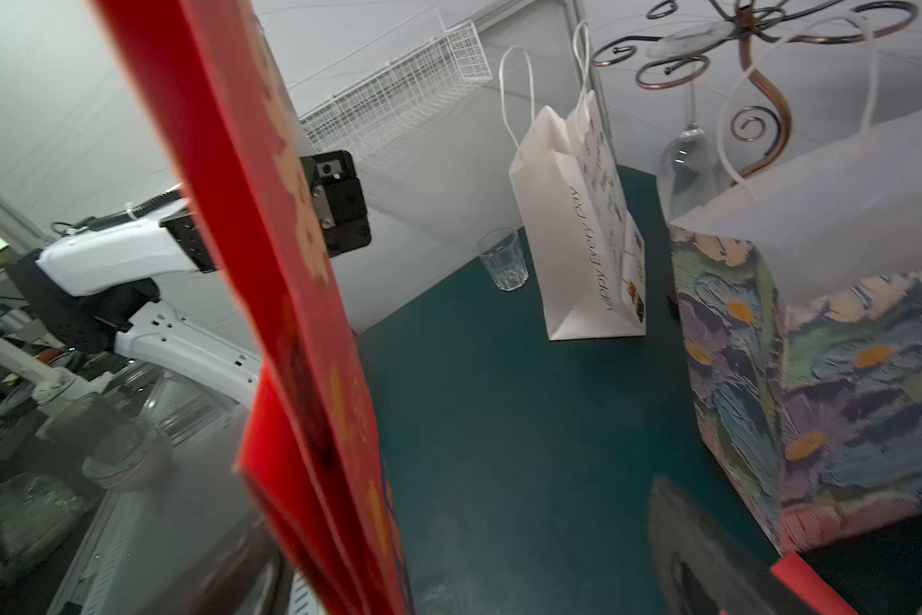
After a 10 inches push forward along its pointing axis, is the end effector still shy of the white bag at pixel column 585, row 240?
A) Yes
B) No

A)

For alignment with the red bag at pixel column 305, row 469, would you move the gripper left or right?
A) left
B) right

A)

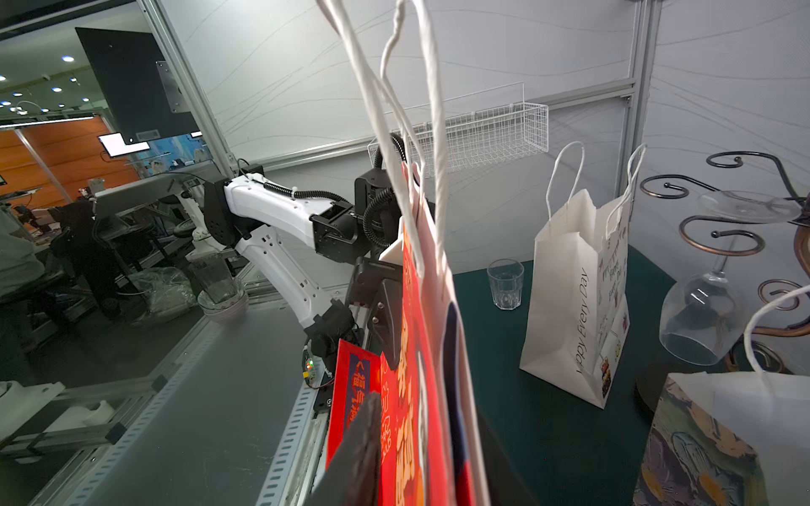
After a 20 inches push forward along its pointing axis, is the end effector still shy of the white bag at pixel column 580, row 243?
A) No
B) Yes

A)

For alignment with the white bag at pixel column 580, row 243, would you move the gripper left or right?
A) right
B) left

A)

